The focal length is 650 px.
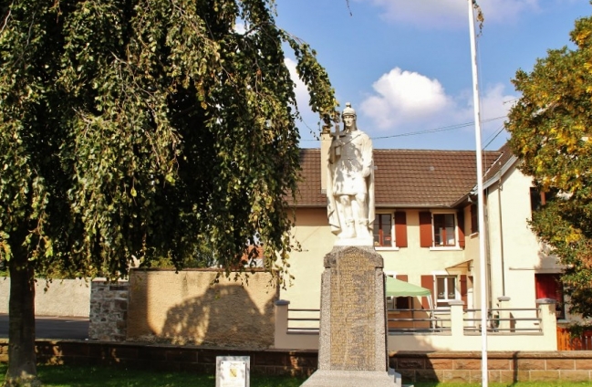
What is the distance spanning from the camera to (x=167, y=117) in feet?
31.7

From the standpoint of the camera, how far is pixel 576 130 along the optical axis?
15.6m

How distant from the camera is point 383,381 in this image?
939 centimetres

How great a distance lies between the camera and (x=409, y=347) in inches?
702

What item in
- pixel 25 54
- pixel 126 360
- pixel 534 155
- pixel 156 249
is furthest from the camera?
pixel 534 155

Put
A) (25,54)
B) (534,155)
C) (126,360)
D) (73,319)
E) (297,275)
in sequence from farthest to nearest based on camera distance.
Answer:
(73,319)
(297,275)
(534,155)
(126,360)
(25,54)

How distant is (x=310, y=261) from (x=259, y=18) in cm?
1582

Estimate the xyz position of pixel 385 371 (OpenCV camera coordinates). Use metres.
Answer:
(1.32, 2.61, 9.57)

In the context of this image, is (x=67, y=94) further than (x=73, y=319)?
No

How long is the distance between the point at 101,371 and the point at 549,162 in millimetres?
11781

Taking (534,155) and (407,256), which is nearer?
(534,155)

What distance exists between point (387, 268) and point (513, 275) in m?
5.25

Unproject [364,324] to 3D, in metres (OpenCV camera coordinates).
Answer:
(1.03, 1.97, 9.77)

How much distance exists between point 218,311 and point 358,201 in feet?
28.6

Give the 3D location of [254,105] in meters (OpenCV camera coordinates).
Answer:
(-0.63, -1.31, 9.66)

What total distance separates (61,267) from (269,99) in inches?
231

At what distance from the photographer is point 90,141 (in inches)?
344

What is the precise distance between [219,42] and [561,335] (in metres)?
13.3

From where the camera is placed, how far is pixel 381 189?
26.8m

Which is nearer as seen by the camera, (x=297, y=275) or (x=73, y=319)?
(x=297, y=275)

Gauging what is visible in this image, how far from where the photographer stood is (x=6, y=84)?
863 centimetres

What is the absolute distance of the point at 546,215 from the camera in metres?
17.1

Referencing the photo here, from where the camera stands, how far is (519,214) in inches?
903
